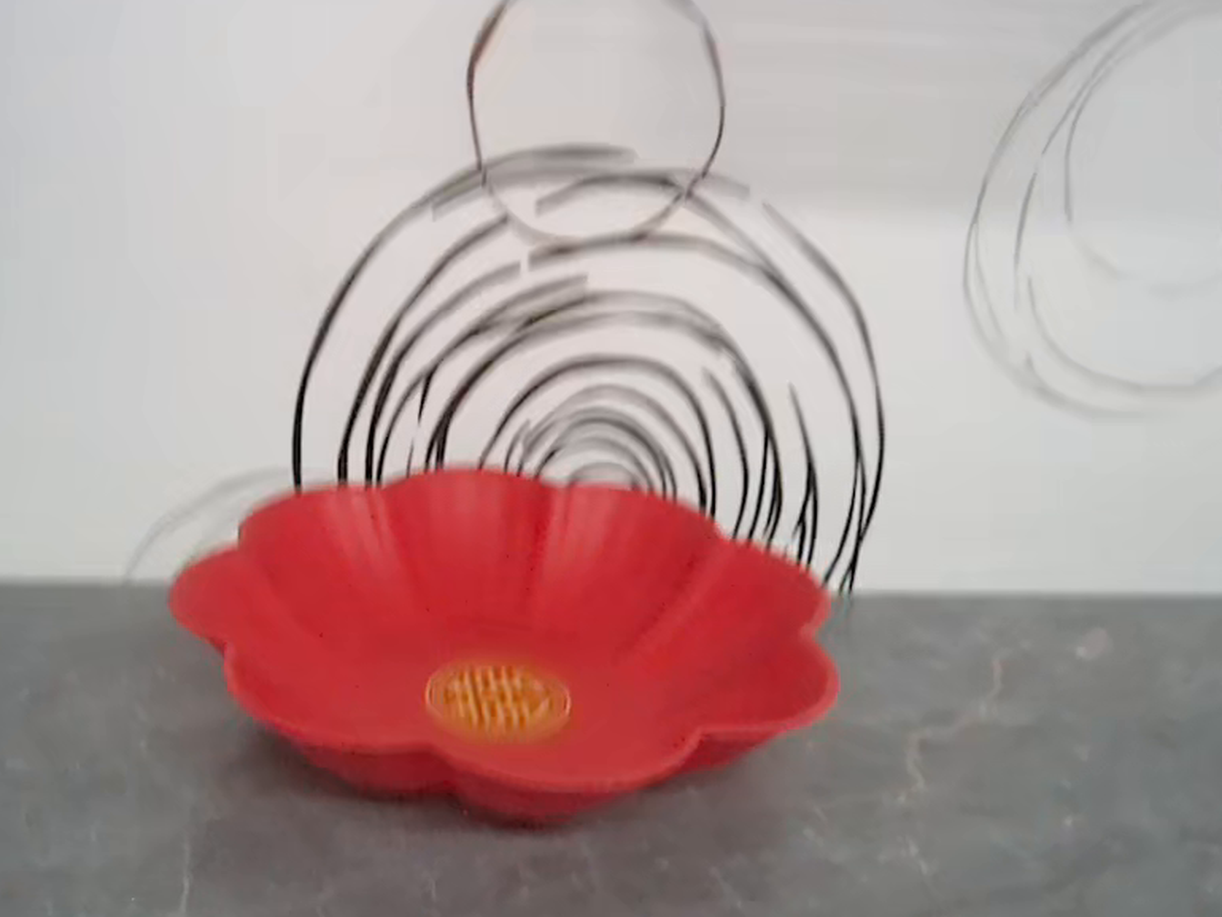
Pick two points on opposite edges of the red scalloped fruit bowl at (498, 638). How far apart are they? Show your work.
Actual span ≈ 23.8 cm
Edges: (173, 597), (836, 692)
Apparent span = sqrt((836 - 173)^2 + (692 - 597)^2) = 670 px
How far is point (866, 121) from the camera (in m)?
0.512
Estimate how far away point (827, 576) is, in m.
0.598
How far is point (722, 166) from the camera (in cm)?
51.6
